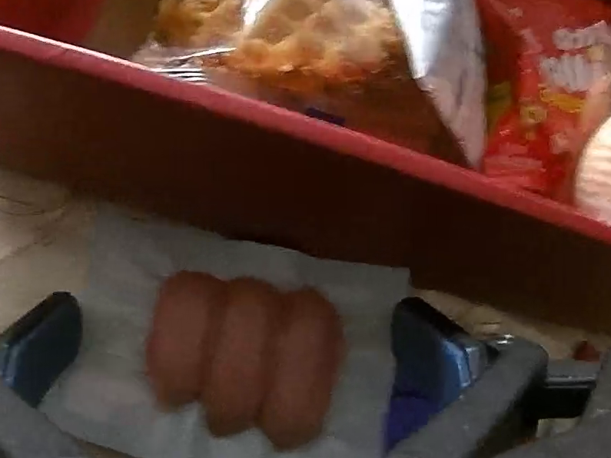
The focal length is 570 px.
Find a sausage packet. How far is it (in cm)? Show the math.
Location: (243, 361)
Edges: (147, 338), (339, 377)
Size in the image = √((339 − 147)² + (377 − 338)²) = 196 px
Real size ≈ 5.2 cm
Distance = focal length × real size / size in the image = 570 × 5.2 / 196 = 15.1 cm
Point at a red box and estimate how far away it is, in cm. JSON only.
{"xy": [308, 177], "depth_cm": 12.5}
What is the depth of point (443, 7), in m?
0.159
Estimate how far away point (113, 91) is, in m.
0.113
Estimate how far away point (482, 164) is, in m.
0.183
